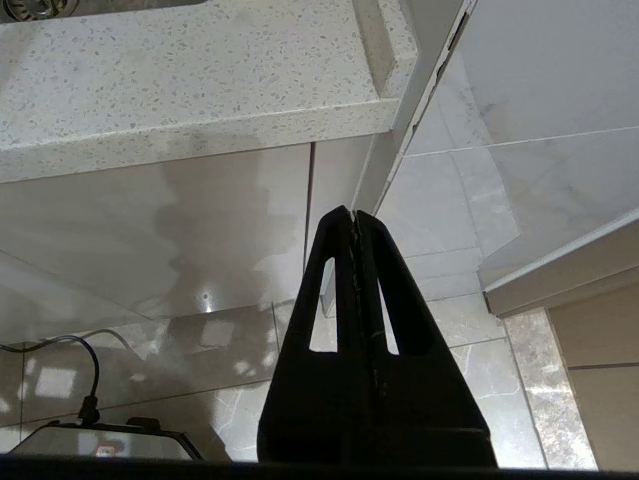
Is point (x=18, y=379) nearer to the camera than point (x=63, y=69), or the other way round? Answer: point (x=63, y=69)
I'm checking: point (x=384, y=44) further than 0.4 metres from the camera? Answer: no
Is point (x=285, y=190) further back in the scene than point (x=540, y=372)? Answer: no
Looking at this photo, what's the depth of point (x=504, y=405)? Answer: roughly 1.048 metres
At what distance from the camera does point (x=2, y=160) appear? Answer: roughly 0.270 metres
